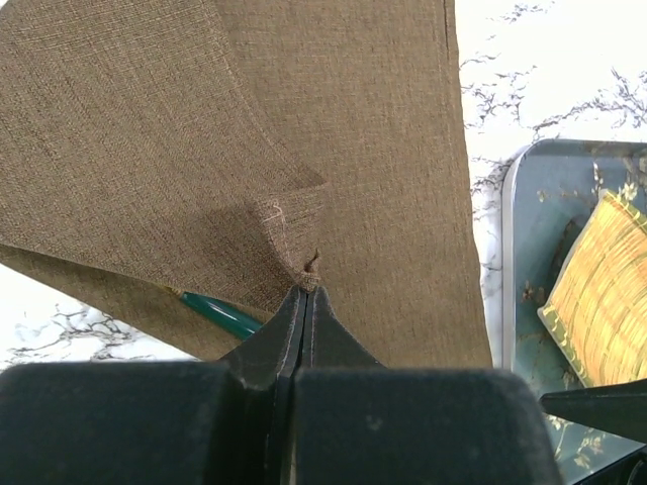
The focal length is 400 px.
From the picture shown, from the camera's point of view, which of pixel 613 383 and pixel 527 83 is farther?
pixel 613 383

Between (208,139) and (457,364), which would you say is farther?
(457,364)

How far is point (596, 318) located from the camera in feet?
1.193

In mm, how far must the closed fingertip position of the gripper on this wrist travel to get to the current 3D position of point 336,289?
109

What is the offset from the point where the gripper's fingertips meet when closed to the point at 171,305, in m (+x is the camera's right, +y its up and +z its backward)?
(-0.077, -0.013, -0.063)

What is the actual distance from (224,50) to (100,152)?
8.5 centimetres

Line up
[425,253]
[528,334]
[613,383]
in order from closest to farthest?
1. [425,253]
2. [528,334]
3. [613,383]

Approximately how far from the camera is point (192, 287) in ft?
0.687

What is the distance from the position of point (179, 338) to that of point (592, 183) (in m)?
0.378

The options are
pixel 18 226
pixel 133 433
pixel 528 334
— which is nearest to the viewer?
pixel 133 433

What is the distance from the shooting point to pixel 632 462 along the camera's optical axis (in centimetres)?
40.8

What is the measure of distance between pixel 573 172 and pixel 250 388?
0.396m

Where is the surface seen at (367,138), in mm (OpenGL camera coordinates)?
(27, 72, -261)

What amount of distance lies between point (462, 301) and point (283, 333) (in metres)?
0.237

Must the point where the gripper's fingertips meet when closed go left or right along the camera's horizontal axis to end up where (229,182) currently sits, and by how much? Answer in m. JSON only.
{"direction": "left", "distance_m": 0.046}

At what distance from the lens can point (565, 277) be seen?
12.30 inches

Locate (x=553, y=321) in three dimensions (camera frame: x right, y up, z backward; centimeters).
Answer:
(17.5, -5.7, -30.2)

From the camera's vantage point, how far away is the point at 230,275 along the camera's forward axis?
213mm

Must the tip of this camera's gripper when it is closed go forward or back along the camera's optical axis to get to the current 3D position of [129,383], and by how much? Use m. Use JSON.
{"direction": "back", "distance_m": 0.117}

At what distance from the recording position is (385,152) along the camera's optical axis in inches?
10.54

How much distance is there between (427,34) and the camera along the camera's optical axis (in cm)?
27.6

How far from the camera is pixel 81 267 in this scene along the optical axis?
0.193 meters

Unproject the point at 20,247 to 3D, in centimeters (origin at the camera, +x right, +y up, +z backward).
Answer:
(-14.1, 0.0, -18.1)

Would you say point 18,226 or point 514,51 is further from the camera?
point 514,51

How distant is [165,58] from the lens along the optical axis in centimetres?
20.2

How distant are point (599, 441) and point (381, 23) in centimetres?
43.1

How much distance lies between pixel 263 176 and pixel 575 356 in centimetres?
28.2
